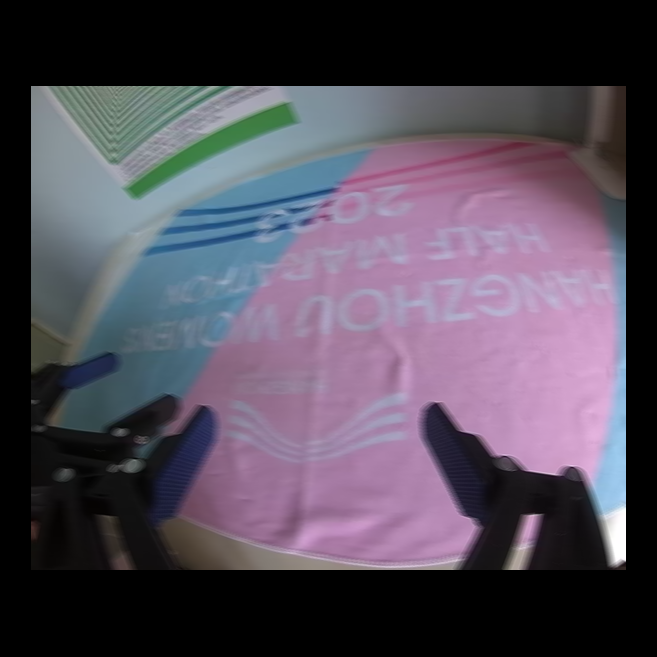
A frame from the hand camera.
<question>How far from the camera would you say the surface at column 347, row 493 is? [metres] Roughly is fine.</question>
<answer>About 0.19 m from the camera.</answer>
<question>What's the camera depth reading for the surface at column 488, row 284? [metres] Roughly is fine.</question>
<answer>The depth is 0.24 m.</answer>
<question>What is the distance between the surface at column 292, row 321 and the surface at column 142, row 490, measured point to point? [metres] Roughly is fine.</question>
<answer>Roughly 0.24 m in a straight line.</answer>
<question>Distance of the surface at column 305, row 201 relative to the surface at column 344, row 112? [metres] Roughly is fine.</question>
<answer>~0.23 m</answer>
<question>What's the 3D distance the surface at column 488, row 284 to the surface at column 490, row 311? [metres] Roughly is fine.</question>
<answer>It's about 0.03 m.</answer>
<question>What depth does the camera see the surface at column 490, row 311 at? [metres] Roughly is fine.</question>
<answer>The depth is 0.22 m.</answer>
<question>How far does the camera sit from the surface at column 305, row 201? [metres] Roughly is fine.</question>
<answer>Close to 0.39 m.</answer>
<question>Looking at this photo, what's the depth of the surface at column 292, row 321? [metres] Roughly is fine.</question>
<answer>It's about 0.29 m away.</answer>
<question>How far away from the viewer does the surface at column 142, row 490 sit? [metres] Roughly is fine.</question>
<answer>Its depth is about 0.06 m.</answer>
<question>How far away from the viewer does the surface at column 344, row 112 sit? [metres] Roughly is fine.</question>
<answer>About 0.41 m from the camera.</answer>
